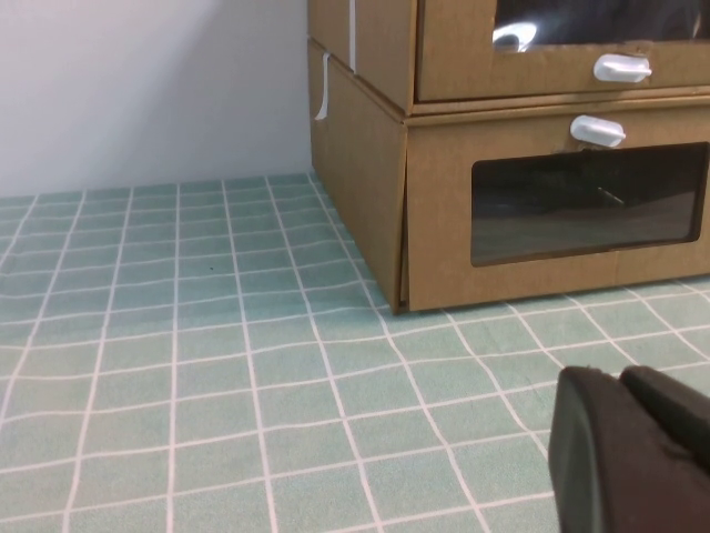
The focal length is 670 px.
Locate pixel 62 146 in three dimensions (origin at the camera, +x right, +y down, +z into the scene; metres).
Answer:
(-0.285, -0.130, 0.678)

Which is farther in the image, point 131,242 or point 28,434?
point 131,242

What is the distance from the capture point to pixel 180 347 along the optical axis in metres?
0.44

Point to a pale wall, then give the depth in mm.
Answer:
(145, 90), 673 mm

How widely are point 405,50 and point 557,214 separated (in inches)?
6.27

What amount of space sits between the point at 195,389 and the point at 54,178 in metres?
0.39

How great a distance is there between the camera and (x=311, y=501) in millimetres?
323

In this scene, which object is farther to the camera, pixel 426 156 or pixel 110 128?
pixel 110 128

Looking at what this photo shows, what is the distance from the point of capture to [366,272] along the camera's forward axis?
53.1cm

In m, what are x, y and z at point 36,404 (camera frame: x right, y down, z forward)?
(-0.178, 0.074, 0.387)

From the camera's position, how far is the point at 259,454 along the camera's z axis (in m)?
0.35

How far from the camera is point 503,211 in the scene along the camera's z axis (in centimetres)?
45.1

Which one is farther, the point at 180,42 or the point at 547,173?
the point at 180,42

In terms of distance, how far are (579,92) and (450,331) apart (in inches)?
6.77

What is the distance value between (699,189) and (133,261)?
0.43m

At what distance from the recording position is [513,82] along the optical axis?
1.335 feet

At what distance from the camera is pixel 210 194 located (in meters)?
0.69

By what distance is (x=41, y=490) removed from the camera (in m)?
0.33
